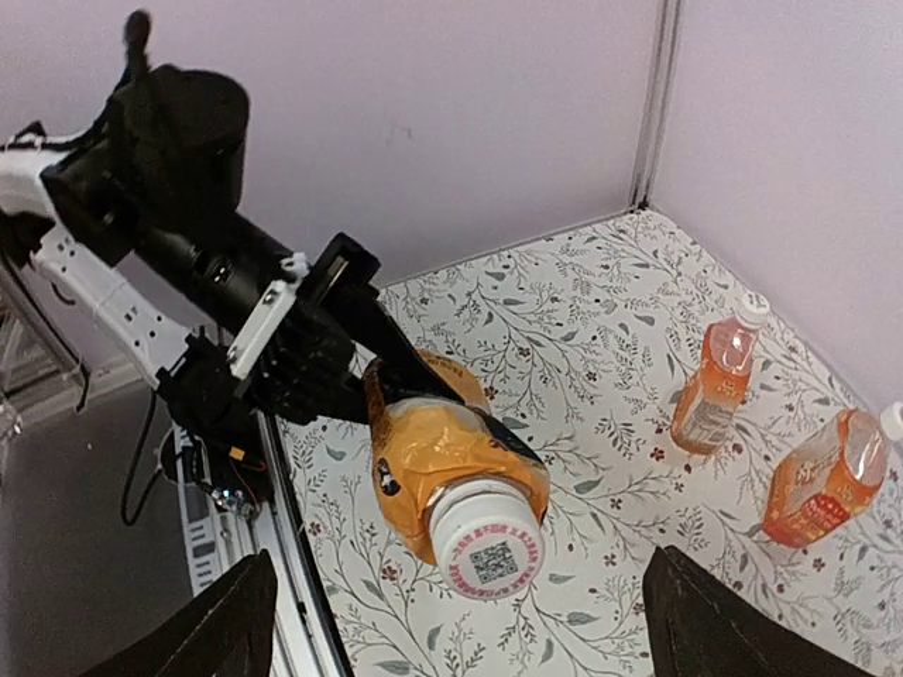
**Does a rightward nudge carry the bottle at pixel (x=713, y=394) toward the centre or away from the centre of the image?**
Away from the centre

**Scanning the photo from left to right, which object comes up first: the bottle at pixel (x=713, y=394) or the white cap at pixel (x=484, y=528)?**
The white cap

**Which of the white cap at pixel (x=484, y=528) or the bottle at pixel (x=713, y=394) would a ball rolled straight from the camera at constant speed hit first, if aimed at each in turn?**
The white cap

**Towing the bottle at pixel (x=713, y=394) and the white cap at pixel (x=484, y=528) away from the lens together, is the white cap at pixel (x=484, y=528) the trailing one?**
Yes

